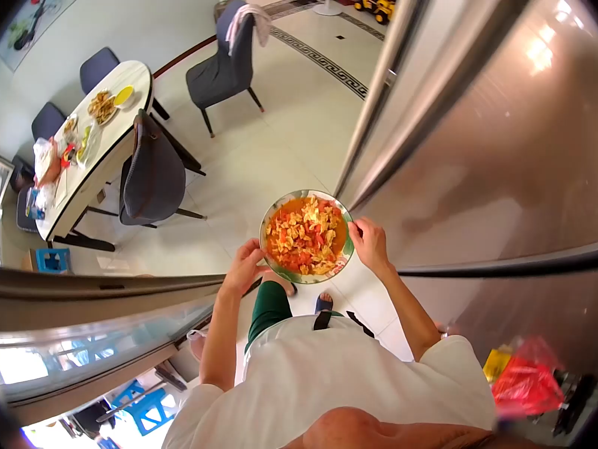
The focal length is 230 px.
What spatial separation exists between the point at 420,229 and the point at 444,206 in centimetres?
35.0

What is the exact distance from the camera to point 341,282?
1.539 metres

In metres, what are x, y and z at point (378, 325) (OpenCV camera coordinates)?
(0.552, 0.711, 1.433)

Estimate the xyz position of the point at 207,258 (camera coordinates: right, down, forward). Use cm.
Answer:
(-73.2, 27.2, 171.8)

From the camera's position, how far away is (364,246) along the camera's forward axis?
450mm

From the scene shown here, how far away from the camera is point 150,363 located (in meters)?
1.188

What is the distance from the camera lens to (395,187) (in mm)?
1657

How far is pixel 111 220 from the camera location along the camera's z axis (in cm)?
151.0

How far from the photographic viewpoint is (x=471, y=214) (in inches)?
44.29

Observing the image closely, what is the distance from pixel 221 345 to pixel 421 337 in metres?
0.407

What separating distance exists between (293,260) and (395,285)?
0.222 m

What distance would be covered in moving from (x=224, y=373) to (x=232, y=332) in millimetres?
92

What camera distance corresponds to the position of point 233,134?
169.3 centimetres

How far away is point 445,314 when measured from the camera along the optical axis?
4.728 ft

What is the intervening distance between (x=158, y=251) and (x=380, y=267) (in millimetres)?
1769

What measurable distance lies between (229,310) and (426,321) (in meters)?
0.399

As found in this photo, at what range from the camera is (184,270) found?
5.664 feet

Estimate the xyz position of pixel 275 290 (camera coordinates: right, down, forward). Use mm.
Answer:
(-88, 241, 814)
